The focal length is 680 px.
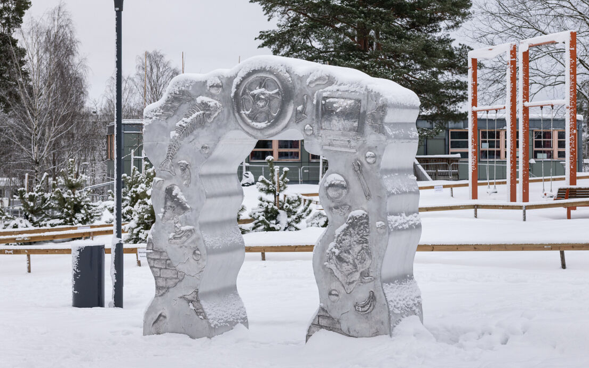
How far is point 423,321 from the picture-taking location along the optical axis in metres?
6.91

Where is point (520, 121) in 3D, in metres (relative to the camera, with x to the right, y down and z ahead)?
(5.65, -1.55, 16.79)

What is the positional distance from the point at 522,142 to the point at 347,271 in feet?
41.3

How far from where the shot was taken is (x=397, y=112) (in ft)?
20.4

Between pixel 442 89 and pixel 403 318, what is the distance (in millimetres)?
18057

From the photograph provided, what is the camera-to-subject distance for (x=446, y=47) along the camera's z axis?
77.5ft

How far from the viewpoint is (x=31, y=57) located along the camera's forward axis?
27561 millimetres

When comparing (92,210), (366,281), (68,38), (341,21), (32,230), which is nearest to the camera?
(366,281)

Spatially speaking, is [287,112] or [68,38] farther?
[68,38]

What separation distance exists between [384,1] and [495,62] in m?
5.04

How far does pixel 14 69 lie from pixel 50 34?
235 cm

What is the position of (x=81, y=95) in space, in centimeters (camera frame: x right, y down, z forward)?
(-1044, -434, 3378)

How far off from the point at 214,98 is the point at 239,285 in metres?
3.97

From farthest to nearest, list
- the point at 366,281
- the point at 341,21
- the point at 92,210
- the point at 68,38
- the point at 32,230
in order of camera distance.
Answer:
the point at 68,38 → the point at 341,21 → the point at 92,210 → the point at 32,230 → the point at 366,281

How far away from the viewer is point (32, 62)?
27.6 metres

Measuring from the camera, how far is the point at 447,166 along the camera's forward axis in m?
28.4

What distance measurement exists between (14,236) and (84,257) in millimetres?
6467

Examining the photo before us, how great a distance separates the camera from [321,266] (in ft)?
20.9

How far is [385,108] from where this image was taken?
19.9ft

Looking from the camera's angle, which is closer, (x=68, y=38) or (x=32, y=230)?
(x=32, y=230)

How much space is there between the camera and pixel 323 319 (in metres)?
6.39

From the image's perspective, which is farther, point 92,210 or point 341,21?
point 341,21

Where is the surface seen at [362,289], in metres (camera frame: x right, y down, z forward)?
(0.62, 0.96, 6.20)
